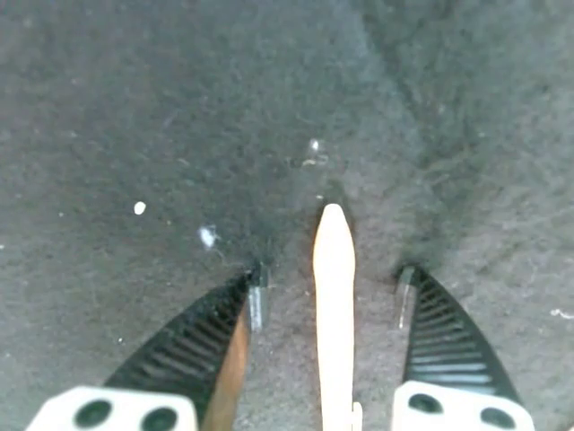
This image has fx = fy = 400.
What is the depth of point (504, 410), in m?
0.07
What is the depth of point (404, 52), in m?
0.10
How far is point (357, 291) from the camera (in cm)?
14.2
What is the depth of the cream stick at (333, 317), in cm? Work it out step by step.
True size: about 1.3 cm
Edges: (315, 317), (353, 317)
Size in the image = 353 - 315 = 38 px
Depth = focal length * true size / size in the image = 400 * 1.3 / 38 = 13.7 cm
